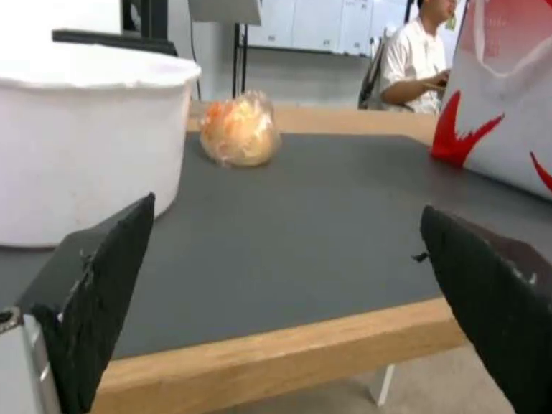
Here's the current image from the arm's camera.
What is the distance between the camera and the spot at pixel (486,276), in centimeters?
9.5 centimeters
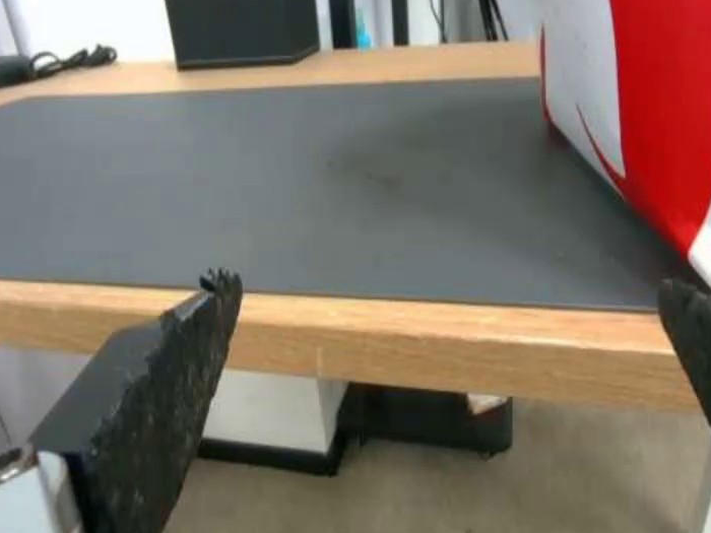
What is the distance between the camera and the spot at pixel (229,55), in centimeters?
80.3 centimeters
